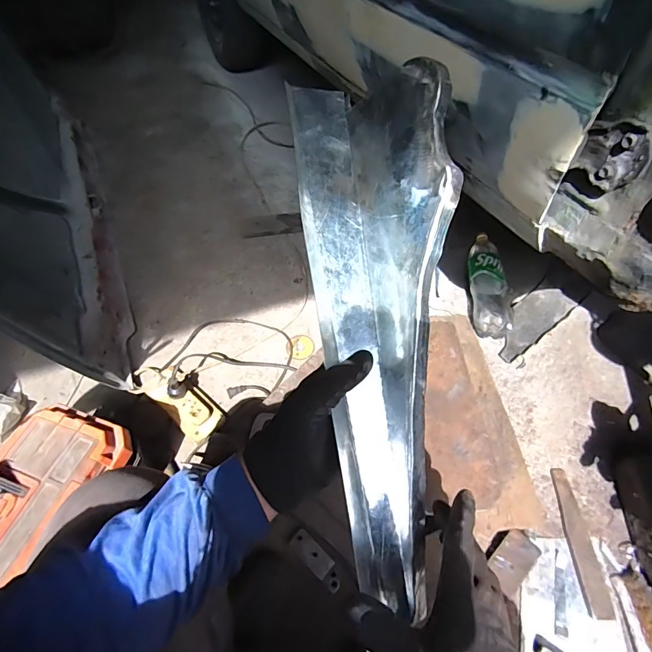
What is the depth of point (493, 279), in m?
1.006
